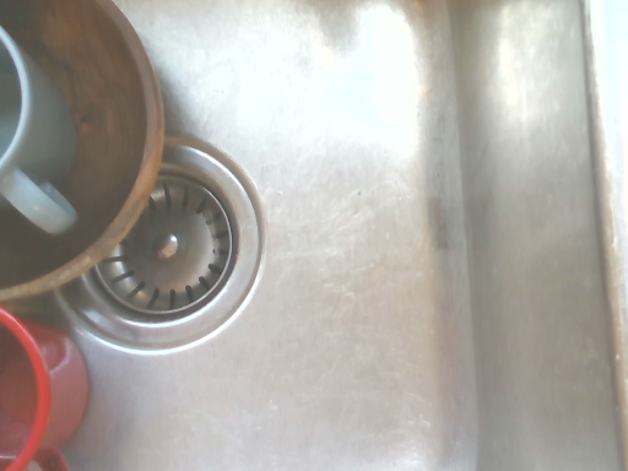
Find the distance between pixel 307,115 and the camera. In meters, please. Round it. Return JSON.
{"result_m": 0.33}
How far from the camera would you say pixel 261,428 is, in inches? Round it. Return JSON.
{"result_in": 13}
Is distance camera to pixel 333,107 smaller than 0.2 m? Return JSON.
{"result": false}
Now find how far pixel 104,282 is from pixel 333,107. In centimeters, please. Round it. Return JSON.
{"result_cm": 12}
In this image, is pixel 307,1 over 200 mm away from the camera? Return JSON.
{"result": true}
